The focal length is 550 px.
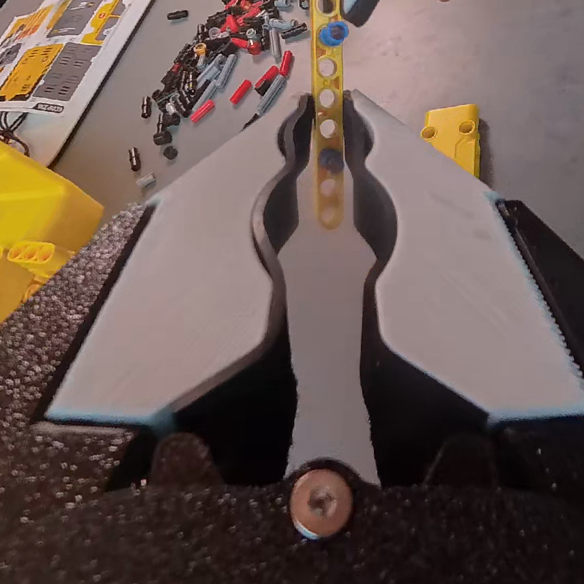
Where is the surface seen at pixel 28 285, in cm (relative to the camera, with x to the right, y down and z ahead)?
(-10.3, -0.6, 23.2)

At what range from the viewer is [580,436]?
66mm

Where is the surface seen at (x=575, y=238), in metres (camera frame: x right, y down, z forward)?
(0.098, -0.019, 0.183)

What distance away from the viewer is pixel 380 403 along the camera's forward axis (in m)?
0.085

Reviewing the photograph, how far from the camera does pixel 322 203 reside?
0.457 ft

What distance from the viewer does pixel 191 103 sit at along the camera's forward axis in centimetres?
31.4

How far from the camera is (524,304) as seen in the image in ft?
0.255

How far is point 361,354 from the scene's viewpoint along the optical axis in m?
0.206

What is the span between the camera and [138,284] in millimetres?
84

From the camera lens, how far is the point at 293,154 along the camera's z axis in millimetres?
110

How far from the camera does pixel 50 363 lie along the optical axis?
0.250 feet

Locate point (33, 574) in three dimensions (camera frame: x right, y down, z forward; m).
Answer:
(-0.022, 0.023, 0.057)
